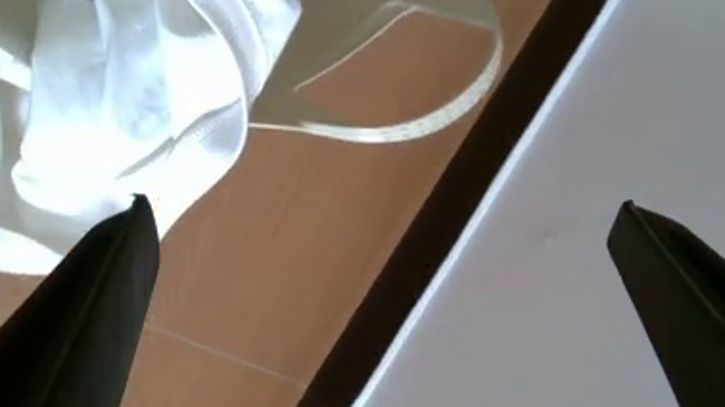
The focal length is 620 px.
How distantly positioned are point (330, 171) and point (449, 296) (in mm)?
219

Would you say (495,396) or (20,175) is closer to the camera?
(20,175)

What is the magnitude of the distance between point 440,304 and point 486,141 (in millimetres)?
238

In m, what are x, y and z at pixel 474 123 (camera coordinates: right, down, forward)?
(0.153, -0.107, 0.882)

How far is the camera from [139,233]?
131 mm

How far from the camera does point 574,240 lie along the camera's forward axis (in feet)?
2.396

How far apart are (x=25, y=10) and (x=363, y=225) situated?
0.578 meters

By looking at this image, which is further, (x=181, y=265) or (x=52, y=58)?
(x=181, y=265)

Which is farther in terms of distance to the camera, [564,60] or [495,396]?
[564,60]

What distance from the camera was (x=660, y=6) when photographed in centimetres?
82.1

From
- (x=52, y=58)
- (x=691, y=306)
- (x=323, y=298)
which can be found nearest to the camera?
(x=691, y=306)

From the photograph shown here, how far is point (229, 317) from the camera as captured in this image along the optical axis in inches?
29.19

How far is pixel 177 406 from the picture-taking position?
724 mm

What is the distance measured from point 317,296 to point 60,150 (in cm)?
54.0

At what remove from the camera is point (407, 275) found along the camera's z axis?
0.856m

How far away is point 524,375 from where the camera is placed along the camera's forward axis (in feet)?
2.246

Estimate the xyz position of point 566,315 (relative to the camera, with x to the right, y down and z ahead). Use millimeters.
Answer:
(223, 124, 689)

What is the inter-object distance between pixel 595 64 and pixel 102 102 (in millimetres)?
701

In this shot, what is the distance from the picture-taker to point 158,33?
0.292 m

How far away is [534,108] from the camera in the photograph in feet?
2.833

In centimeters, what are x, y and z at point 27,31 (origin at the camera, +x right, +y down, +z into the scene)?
(-15.3, -7.8, 28.7)

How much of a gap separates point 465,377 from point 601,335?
0.534ft

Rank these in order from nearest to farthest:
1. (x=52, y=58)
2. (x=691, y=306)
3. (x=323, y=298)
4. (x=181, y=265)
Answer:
(x=691, y=306) → (x=52, y=58) → (x=181, y=265) → (x=323, y=298)
